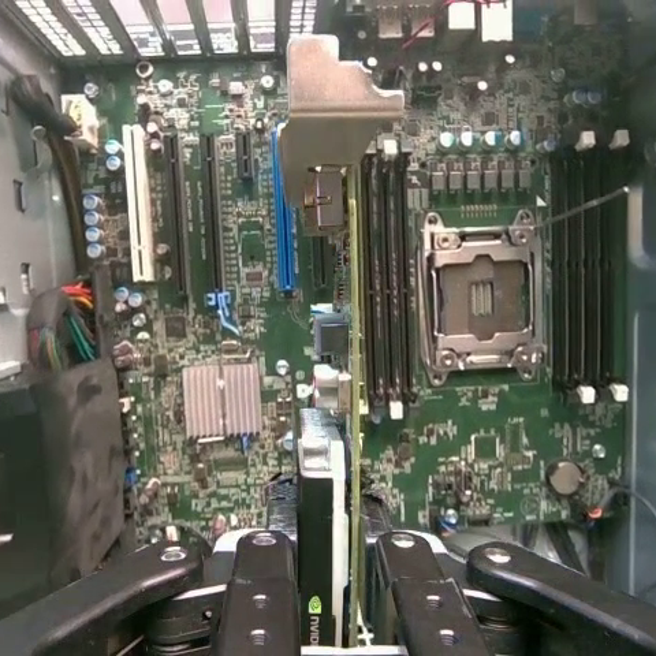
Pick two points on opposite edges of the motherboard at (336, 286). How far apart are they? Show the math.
Actual size ≈ 30.2 cm
Endpoints: (113, 300), (621, 270)
Size in the image = sqrt((621 - 113)^2 + (300 - 270)^2) = 509 px
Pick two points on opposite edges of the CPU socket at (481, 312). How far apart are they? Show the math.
Actual size ≈ 8.3 cm
Endpoints: (478, 229), (484, 368)
Size in the image = sqrt((484 - 478)^2 + (368 - 229)^2) = 139 px
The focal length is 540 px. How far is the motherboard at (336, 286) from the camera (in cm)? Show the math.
Distance from the camera = focal length * actual size / size in the image = 540 * 30.2 / 509 = 32.0 cm
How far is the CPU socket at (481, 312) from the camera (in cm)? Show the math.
Distance from the camera = focal length * actual size / size in the image = 540 * 8.3 / 139 = 32.2 cm
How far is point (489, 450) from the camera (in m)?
0.331
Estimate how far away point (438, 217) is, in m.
0.316
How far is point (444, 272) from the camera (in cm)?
31.7
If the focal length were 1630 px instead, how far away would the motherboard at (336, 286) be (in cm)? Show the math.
Distance from the camera = focal length * actual size / size in the image = 1630 * 30.2 / 509 = 96.7 cm
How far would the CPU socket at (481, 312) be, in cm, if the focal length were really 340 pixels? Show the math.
Distance from the camera = focal length * actual size / size in the image = 340 * 8.3 / 139 = 20.3 cm
